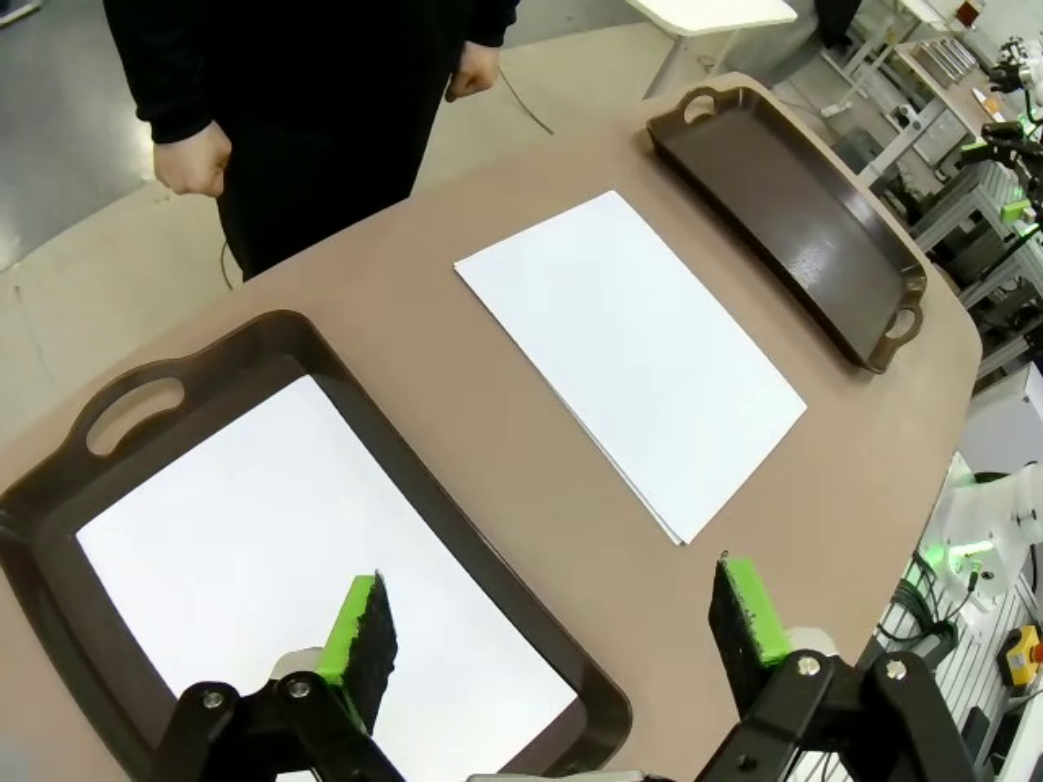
The length of the paper near x=649, y=362 is about 0.299 meters.
Of the paper near x=649, y=362 and the tray near x=784, y=196, the more distant from the viewpoint is the tray.
